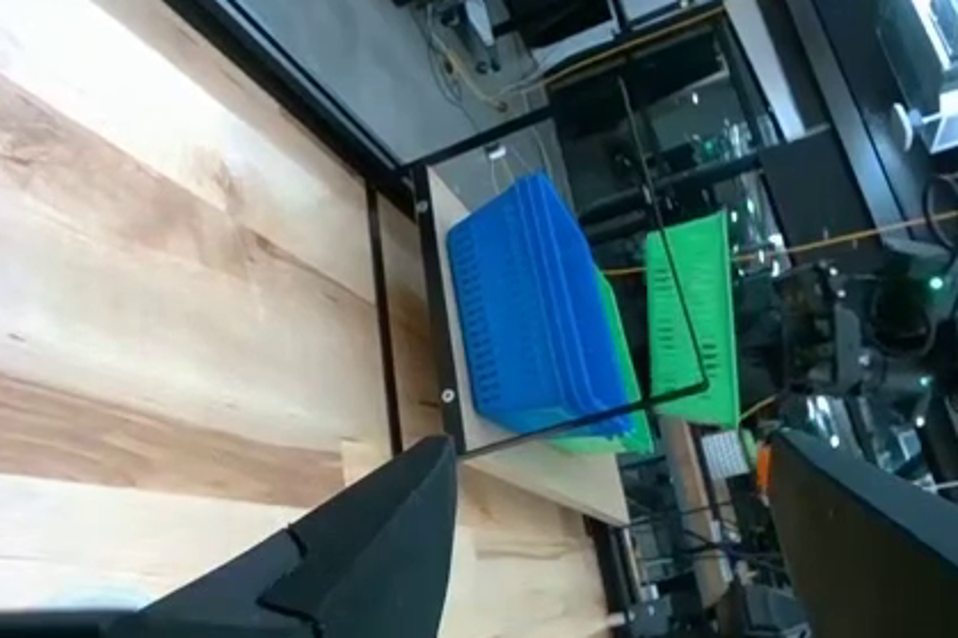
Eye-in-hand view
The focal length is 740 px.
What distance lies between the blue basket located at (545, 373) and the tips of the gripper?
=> 12 inches
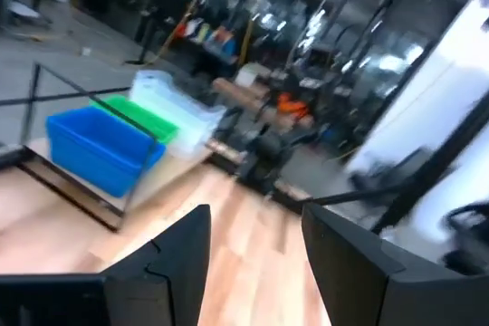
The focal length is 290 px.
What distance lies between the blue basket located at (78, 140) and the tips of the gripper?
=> 15 inches
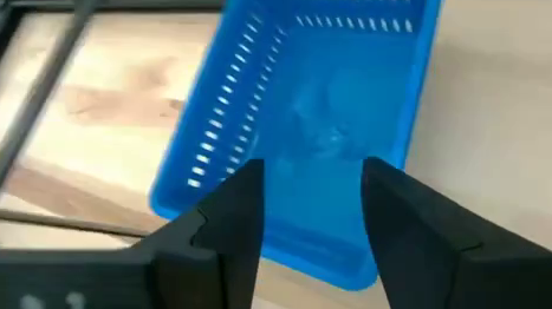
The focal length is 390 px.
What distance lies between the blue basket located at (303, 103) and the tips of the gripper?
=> 6 inches
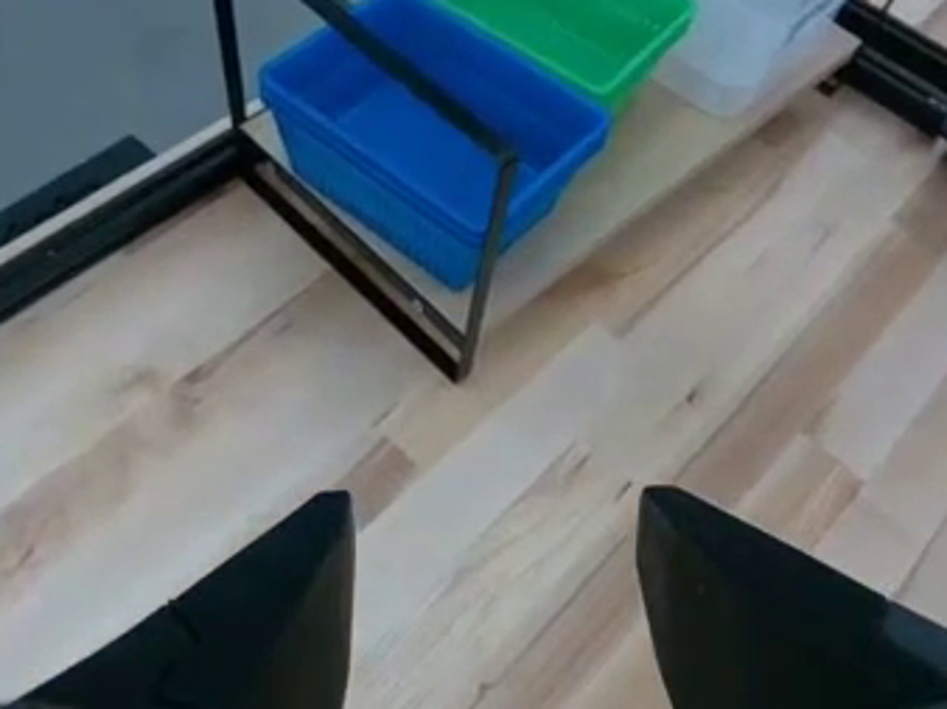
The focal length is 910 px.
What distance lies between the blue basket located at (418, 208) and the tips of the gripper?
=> 14 inches
